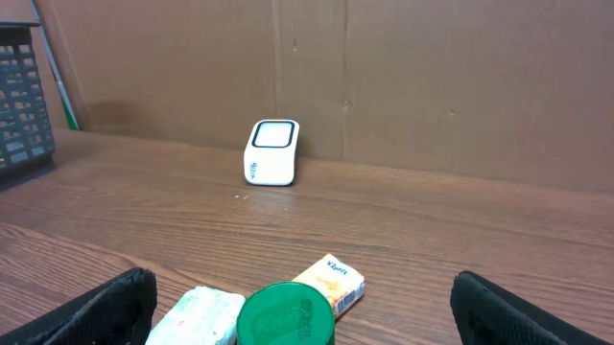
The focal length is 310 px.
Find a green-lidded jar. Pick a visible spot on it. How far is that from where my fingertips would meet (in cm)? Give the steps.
Where the fingertips would meet: pixel (303, 285), depth ≈ 9.5 cm
Green-lidded jar: pixel (286, 317), depth ≈ 20.6 cm
Forward = object depth - fingertip depth = 20.6 - 9.5 = 11.1 cm
Right of the fingertips ≈ -1.2 cm
Down from the fingertips ≈ 6.2 cm
Distance = √(forward² + right² + down²) = √(11.1² + (-1.2)² + 6.2²) = 12.8 cm
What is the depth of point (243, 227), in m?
0.445
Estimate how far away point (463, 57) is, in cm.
50.0
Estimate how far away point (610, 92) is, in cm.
45.1
